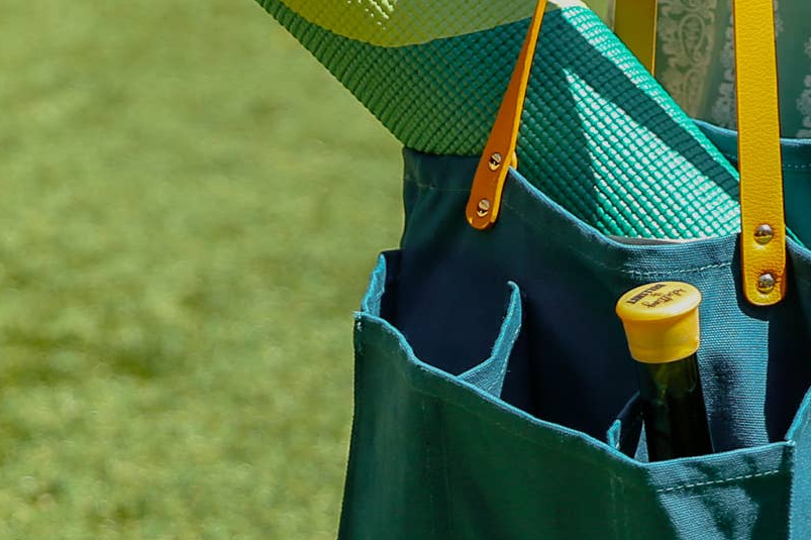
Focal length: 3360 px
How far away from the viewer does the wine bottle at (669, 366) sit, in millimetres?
1408 millimetres
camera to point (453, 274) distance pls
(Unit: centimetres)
151.7 centimetres
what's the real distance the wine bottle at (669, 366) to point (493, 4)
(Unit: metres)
0.223 metres
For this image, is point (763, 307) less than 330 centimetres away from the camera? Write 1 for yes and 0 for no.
1
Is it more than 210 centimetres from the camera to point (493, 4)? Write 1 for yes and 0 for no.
0
